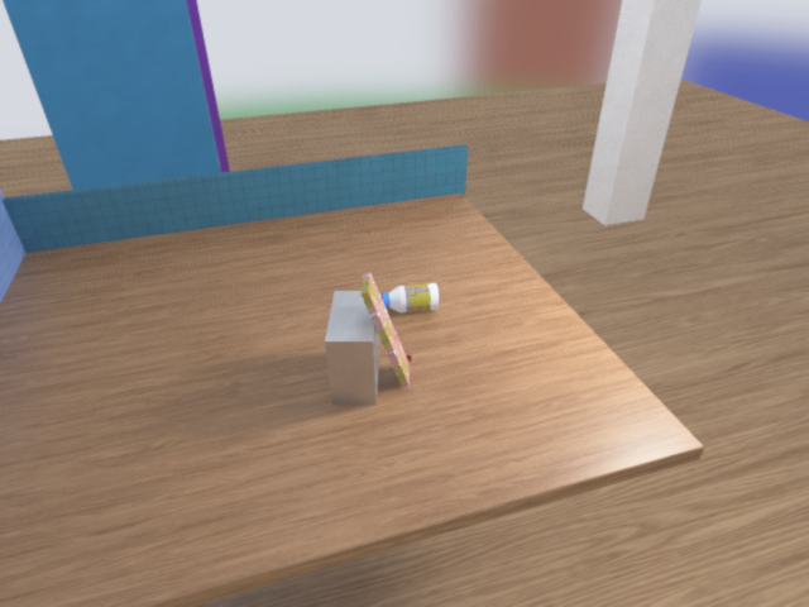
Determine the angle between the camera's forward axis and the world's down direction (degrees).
About 55°

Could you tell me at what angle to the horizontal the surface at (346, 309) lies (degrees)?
About 0°

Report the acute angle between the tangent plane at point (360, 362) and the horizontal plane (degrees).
About 90°

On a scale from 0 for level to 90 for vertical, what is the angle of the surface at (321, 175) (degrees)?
About 90°

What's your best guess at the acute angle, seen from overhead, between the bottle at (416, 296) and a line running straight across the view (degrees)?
About 8°

